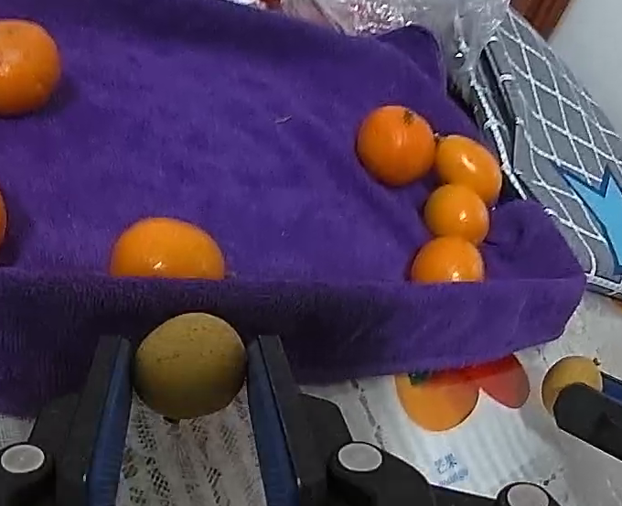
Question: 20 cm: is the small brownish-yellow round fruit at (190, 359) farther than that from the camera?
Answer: no

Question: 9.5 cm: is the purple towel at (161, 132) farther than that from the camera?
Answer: yes

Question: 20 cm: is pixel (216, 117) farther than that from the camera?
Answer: yes

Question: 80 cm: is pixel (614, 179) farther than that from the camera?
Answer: no

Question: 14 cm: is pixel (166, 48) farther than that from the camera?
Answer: yes

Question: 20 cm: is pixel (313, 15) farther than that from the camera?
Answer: yes

